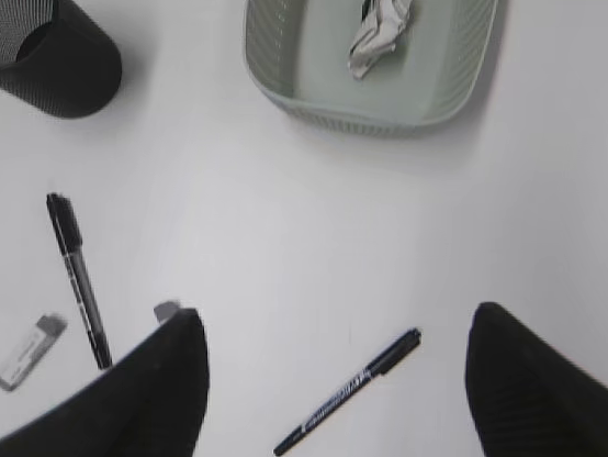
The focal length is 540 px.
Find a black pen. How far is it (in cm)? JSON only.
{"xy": [380, 366], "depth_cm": 39.9}
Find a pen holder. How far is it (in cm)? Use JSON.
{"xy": [55, 60], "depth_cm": 34.1}
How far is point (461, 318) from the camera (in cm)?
41.0
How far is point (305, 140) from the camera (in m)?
0.41
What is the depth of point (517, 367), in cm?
9.4
